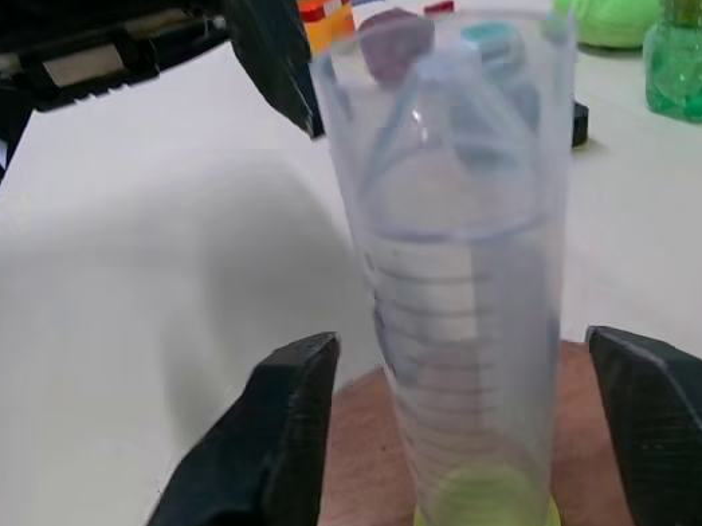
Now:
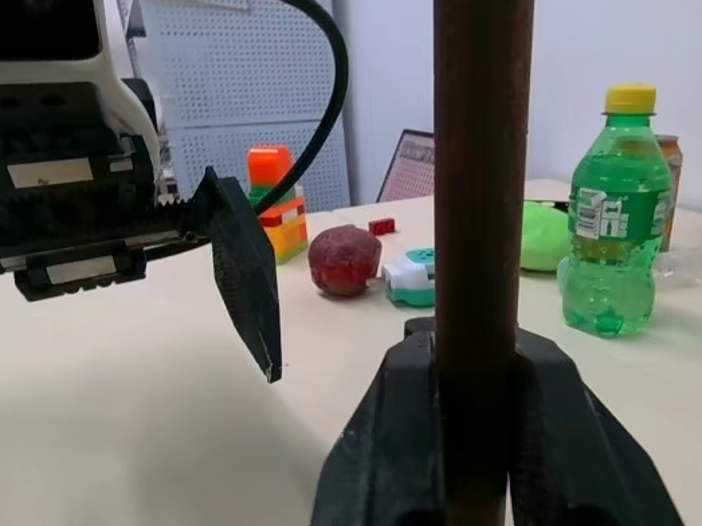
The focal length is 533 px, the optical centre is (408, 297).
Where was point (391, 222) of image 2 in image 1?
[450, 4]
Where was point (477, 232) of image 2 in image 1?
moved
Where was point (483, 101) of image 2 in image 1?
moved
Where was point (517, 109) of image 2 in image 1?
moved
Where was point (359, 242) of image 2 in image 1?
[407, 25]
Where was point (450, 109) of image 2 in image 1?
moved
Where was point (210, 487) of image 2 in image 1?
[265, 294]
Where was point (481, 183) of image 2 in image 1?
moved
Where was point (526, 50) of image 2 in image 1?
out of view
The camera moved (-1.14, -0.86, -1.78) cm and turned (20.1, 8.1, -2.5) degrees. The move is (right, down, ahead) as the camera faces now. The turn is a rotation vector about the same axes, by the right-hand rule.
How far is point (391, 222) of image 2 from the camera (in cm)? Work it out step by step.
Same point in image 1: (450, 4)
Lens distortion: small
Without the rotation = (450, 4) rotated by (-20.1, -8.1, 2.5) degrees = (381, 216)
Shift in x = 381 - 391 = -10 px
Pixels from centre = 381 - 408 = -27 px
Depth = (focal length × move right - pixels from centre × move ahead) / shift = (533 × (-1.14) - (-27) × (-1.78)) / (-10) = (-607.62 - 48.06) / (-10) = -655.68 / (-10) = 65.6 cm
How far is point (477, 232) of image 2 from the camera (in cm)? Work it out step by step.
Same point in image 1: it moved, so can't triangulate
Depth ≈ 7.3 cm
